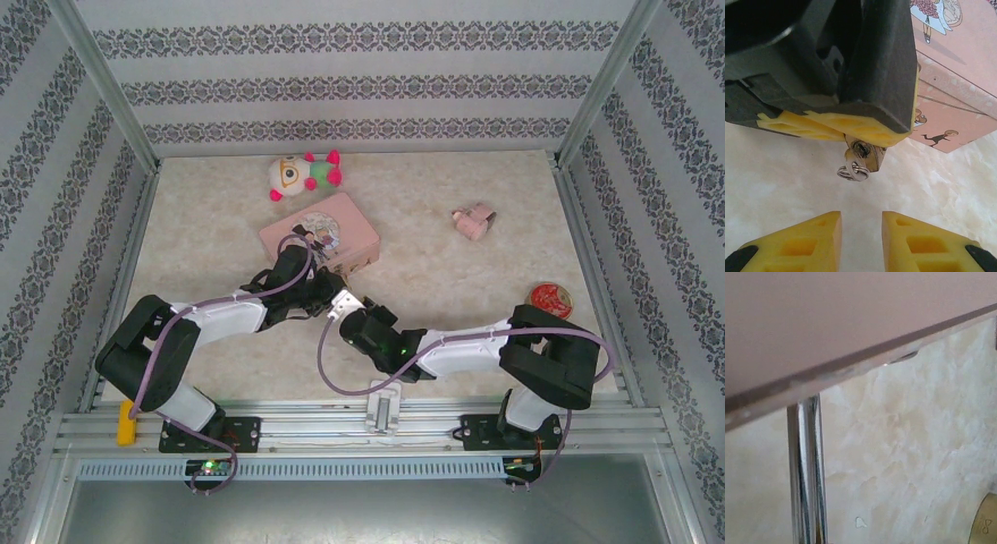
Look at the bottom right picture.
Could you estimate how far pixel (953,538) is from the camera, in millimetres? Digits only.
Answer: 412
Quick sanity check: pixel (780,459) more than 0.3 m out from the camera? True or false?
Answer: false
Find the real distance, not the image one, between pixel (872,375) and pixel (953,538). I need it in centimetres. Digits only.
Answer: 26.5
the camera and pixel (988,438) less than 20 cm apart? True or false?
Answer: false
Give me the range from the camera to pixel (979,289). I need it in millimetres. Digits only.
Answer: 84
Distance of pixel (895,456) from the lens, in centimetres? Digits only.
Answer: 26.1
